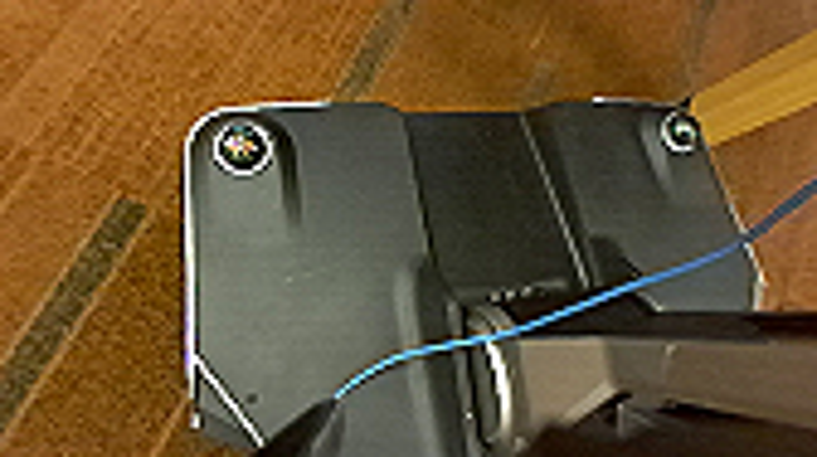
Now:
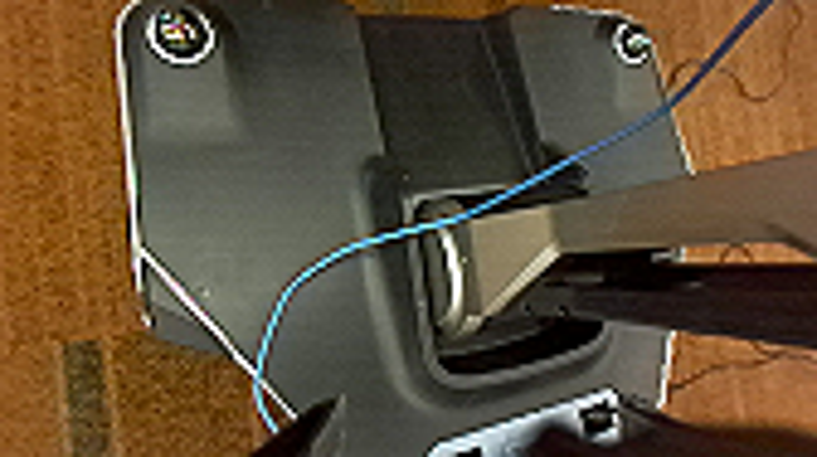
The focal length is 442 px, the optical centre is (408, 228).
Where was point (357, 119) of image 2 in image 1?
[403, 221]
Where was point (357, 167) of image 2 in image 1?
[402, 271]
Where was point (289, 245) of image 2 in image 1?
[336, 351]
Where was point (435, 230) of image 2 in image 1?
[483, 345]
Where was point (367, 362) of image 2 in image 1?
out of view
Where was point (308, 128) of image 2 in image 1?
[357, 232]
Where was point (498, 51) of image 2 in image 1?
[541, 144]
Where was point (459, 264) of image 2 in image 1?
[508, 381]
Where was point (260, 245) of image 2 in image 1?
[307, 352]
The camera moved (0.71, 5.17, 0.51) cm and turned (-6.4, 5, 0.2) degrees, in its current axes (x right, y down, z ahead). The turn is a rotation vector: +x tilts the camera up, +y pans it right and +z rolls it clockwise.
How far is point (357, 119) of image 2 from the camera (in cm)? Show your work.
Same point in image 1: (403, 221)
Lens distortion: small
With the camera's turn undone = (403, 221) rotated by (6.4, -5, -0.2) degrees = (364, 171)
Disparity in y = 171 - 119 = 52 px
Pixels from centre = 171 - 228 = -57 px
Depth = (focal length × move down - pixels from centre × move ahead) / disparity = (442 × 5.17 - (-57) × 0.51) / 52 = (2285.14 - (-29.07)) / 52 = 2314.21 / 52 = 44.5 cm
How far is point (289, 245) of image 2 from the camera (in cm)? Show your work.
Same point in image 1: (336, 351)
Lens distortion: small
With the camera's turn undone = (336, 351) rotated by (6.4, -5, -0.2) degrees = (298, 301)
Disparity in y = 301 - 245 = 56 px
Pixels from centre = 301 - 228 = 73 px
Depth = (focal length × move down - pixels from centre × move ahead) / disparity = (442 × 5.17 - 73 × 0.51) / 56 = (2285.14 - 37.23) / 56 = 2247.91 / 56 = 40.1 cm
